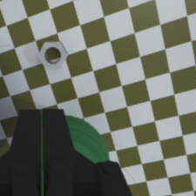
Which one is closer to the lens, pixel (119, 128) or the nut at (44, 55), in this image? nut at (44, 55)
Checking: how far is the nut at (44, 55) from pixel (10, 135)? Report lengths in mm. 79
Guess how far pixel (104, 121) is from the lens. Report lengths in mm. 196
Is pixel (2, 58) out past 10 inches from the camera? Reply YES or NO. NO
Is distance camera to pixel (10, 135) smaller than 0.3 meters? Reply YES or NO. YES
